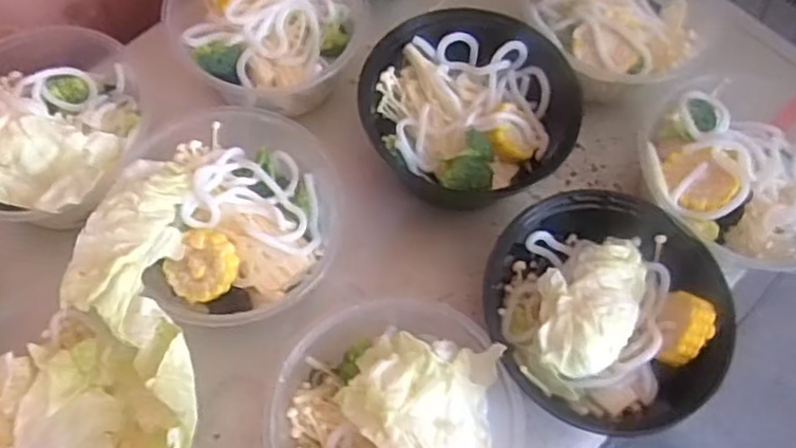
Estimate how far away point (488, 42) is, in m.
0.538
